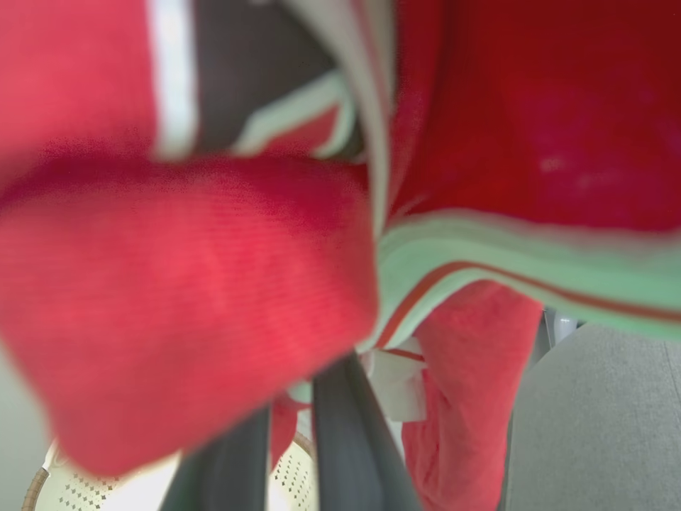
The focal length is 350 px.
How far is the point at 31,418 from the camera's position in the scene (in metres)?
0.46

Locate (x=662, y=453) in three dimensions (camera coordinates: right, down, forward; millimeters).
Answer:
(235, 145, 266)

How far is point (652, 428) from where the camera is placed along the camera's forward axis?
28.4cm

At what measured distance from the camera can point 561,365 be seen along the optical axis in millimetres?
424

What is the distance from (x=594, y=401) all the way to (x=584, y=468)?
6.3 cm

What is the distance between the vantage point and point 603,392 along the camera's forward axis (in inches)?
13.41

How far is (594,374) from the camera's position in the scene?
0.36 m

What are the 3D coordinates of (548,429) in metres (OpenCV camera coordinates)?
(0.217, 0.182, 0.383)

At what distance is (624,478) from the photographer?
273 mm

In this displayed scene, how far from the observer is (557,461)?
1.135 ft

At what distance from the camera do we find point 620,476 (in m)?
0.28

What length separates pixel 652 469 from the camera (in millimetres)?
262

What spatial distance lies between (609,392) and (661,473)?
8.6 cm

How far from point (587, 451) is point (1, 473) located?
70.5 cm

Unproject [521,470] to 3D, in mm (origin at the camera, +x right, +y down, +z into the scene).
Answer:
(196, 234, 394)
